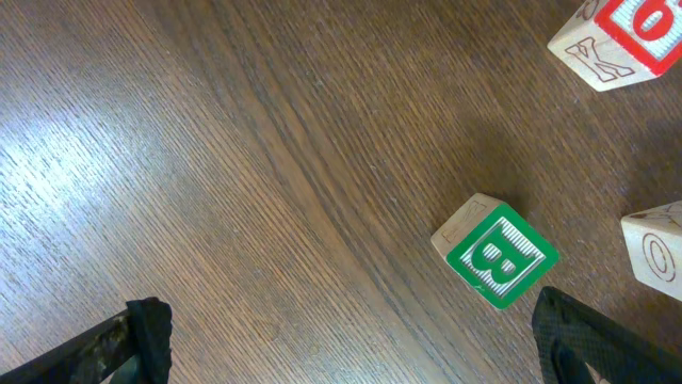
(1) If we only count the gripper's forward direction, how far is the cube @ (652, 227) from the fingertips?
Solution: About 1.7 inches.
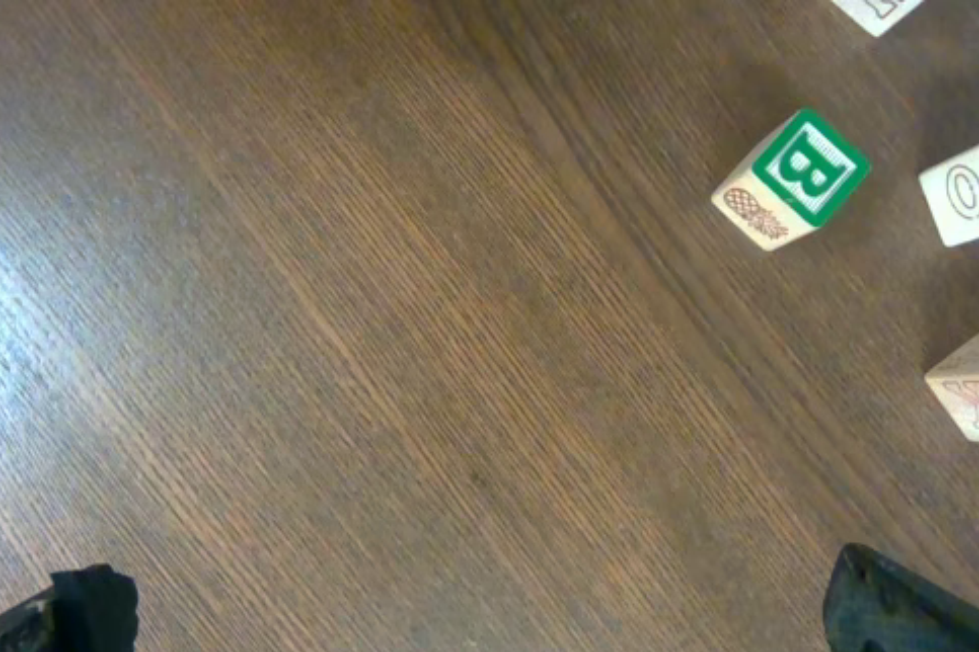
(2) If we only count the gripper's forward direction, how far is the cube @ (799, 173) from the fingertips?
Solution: About 5.7 inches.
